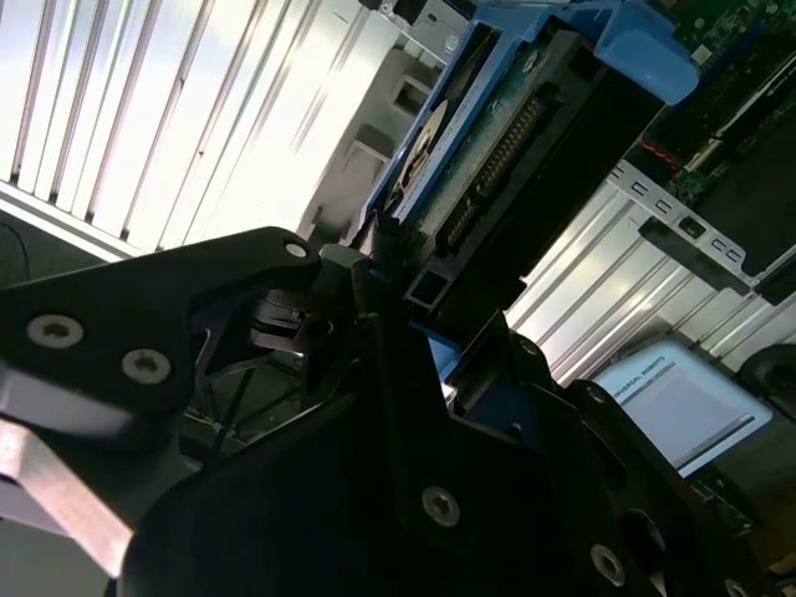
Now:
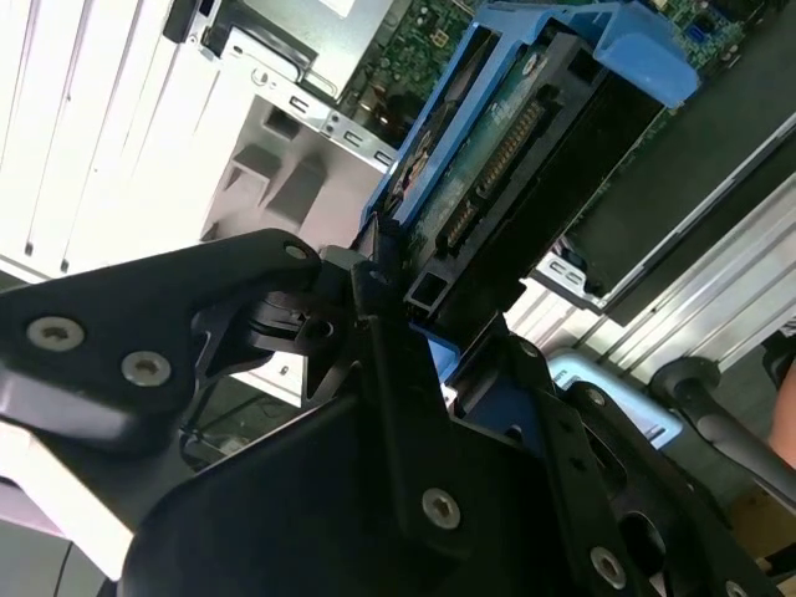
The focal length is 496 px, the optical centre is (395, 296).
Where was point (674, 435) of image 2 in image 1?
[763, 424]
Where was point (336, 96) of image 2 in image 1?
hidden
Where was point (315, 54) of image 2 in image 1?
hidden
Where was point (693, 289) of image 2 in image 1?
hidden
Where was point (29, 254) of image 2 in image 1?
[124, 239]
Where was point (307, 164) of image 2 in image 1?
hidden
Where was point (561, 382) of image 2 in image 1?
[656, 370]
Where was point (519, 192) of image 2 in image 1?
moved
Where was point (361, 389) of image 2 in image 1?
on the gripper
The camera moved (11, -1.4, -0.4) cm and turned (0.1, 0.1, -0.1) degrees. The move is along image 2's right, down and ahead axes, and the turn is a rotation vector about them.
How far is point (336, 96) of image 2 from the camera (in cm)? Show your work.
Same point in image 1: hidden, so can't triangulate
Estimated depth ≈ 30.5 cm
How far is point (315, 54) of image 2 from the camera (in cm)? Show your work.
Same point in image 1: hidden, so can't triangulate
Estimated depth ≈ 29.2 cm
